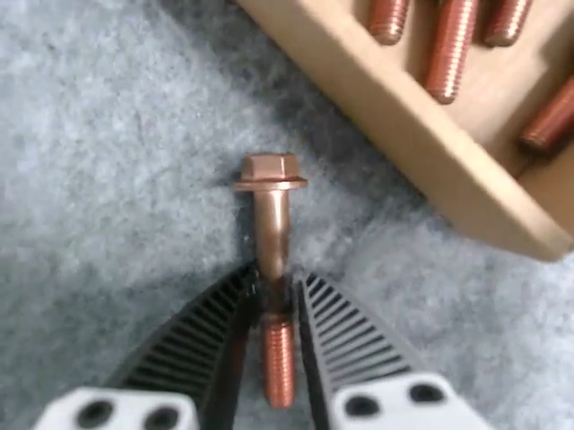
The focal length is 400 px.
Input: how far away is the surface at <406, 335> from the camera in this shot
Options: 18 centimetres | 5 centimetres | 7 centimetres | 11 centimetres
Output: 11 centimetres
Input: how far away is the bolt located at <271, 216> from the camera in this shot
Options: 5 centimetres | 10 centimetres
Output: 10 centimetres
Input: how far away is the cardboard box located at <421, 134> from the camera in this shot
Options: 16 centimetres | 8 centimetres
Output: 8 centimetres
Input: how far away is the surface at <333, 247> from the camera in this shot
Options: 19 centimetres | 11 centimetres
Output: 11 centimetres
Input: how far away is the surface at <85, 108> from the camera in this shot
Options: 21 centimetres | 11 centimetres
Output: 11 centimetres
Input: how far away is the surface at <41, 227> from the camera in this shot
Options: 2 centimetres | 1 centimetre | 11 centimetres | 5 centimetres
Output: 11 centimetres
